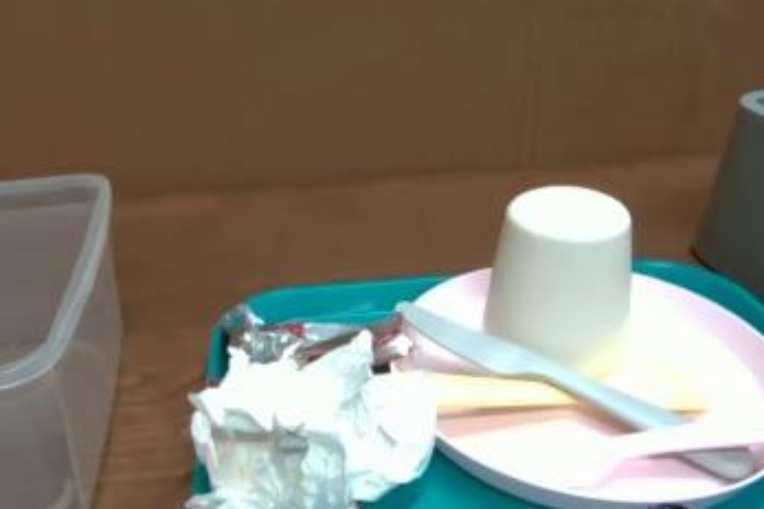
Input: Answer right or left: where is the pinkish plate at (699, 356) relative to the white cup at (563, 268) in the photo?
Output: Right
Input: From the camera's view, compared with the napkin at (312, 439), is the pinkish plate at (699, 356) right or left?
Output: Right
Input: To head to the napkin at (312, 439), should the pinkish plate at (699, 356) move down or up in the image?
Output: Down
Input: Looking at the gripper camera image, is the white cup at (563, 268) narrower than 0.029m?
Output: No
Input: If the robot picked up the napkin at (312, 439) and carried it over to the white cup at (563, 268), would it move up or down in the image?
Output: Up
